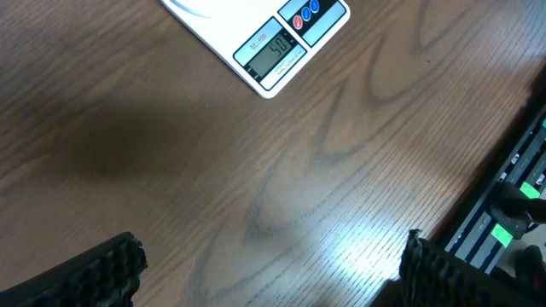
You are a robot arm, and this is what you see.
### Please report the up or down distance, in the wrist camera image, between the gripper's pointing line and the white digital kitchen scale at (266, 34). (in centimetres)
5.6 cm up

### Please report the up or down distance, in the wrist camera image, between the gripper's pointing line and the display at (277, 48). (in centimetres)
4.3 cm up

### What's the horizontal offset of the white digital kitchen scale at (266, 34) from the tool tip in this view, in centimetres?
0.9 cm left

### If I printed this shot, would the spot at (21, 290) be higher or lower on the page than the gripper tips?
lower

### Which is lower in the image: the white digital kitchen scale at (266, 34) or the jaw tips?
the jaw tips

